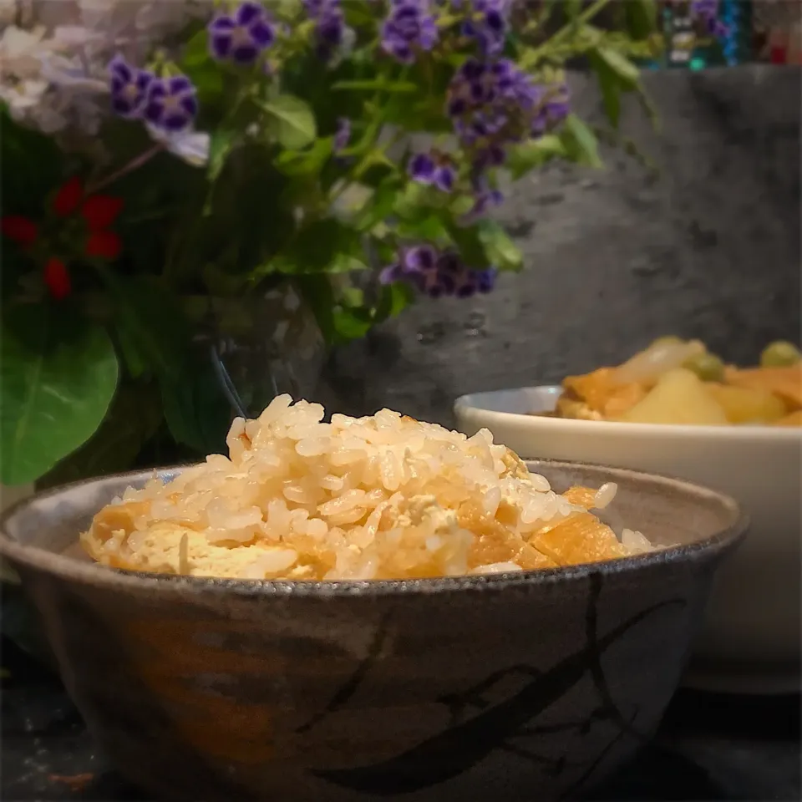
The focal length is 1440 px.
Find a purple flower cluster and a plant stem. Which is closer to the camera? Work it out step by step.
Purple flower cluster: pixel (500, 108), depth ≈ 37.2 cm
Plant stem: pixel (126, 169), depth ≈ 33.8 cm
Comparison: 33.8 < 37.2
Closer to the camera: plant stem
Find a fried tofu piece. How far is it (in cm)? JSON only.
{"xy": [578, 540], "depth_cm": 27.1}
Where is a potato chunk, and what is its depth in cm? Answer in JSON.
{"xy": [677, 403], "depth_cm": 34.3}
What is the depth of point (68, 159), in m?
0.342
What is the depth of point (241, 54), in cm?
33.5
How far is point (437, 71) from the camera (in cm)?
37.3
